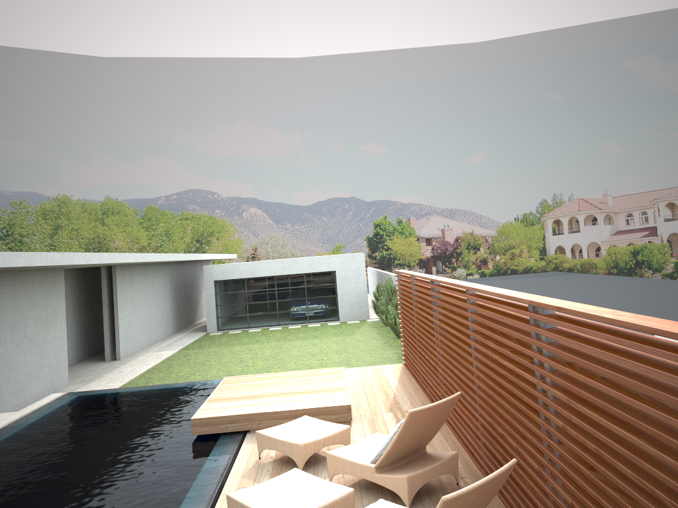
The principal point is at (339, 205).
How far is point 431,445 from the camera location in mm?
6298

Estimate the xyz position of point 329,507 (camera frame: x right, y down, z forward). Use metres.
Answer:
(-0.07, 2.27, 4.40)

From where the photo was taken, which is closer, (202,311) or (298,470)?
(298,470)

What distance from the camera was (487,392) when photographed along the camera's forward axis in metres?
4.99

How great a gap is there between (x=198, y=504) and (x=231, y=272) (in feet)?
64.2

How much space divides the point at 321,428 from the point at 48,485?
113 inches

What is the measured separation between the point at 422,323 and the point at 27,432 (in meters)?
5.74

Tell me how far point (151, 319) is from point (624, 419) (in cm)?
2122

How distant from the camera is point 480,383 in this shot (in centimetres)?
521

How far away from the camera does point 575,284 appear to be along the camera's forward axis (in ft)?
127

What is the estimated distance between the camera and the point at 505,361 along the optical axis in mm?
4409

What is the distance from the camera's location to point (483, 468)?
18.0ft

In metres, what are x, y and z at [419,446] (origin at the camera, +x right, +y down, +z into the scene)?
(0.72, 2.17, 5.27)

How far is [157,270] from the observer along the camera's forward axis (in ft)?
75.7

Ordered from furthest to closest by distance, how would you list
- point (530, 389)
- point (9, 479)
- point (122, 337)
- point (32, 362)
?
point (122, 337)
point (32, 362)
point (9, 479)
point (530, 389)

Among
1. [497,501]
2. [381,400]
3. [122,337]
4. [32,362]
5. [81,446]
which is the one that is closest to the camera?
[497,501]

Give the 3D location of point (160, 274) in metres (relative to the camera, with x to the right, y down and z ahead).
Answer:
(-7.16, 2.78, 23.49)

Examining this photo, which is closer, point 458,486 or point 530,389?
point 530,389

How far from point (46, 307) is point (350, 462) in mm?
11059

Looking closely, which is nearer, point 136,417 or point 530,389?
point 530,389

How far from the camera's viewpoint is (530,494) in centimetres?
407

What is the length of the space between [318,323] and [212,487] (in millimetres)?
18981

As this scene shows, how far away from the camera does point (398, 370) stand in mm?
10300
